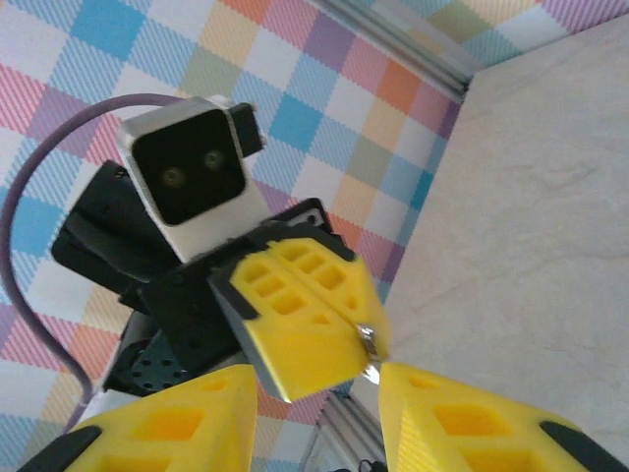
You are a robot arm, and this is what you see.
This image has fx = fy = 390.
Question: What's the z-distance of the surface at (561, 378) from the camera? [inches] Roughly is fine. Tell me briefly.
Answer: The estimated depth of the surface at (561, 378) from the camera is 17 inches.

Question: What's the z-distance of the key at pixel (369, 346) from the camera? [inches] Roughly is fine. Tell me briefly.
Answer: The estimated depth of the key at pixel (369, 346) from the camera is 5 inches.

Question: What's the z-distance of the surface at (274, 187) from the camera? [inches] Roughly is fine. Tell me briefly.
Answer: The estimated depth of the surface at (274, 187) from the camera is 29 inches.

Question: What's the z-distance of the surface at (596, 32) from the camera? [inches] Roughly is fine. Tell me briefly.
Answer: The estimated depth of the surface at (596, 32) from the camera is 22 inches.

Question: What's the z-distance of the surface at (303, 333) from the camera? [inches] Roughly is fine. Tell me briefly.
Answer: The estimated depth of the surface at (303, 333) from the camera is 5 inches.

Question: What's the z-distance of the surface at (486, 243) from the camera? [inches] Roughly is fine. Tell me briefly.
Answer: The estimated depth of the surface at (486, 243) from the camera is 24 inches.

